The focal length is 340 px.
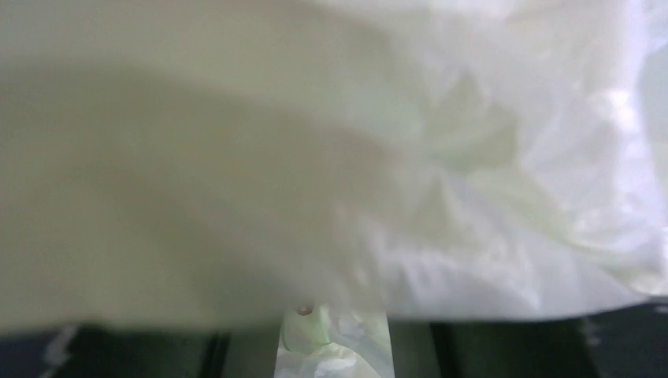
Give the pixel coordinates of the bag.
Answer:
(473, 157)

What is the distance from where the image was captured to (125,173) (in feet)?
0.515

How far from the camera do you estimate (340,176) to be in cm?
17.6

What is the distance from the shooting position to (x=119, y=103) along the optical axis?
162 mm

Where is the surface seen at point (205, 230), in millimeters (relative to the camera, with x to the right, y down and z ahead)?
(-61, 18, 155)

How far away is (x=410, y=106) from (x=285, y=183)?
0.274 ft

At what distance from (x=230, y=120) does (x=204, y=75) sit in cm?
2.7

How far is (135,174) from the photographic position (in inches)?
6.21

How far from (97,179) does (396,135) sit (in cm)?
14.9

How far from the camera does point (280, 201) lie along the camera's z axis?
0.166 m

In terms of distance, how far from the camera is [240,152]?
6.70 inches

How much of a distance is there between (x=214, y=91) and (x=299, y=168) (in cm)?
5.8

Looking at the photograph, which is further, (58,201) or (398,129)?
(398,129)

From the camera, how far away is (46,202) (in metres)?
0.148

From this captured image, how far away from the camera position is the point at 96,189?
153mm

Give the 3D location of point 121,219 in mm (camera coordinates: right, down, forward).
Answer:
(-98, 13, 153)
